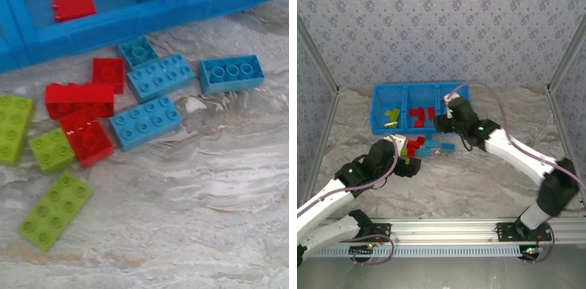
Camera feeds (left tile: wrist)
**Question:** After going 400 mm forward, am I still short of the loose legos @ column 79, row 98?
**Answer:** nope

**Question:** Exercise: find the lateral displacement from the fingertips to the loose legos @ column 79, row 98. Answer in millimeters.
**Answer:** 70 left

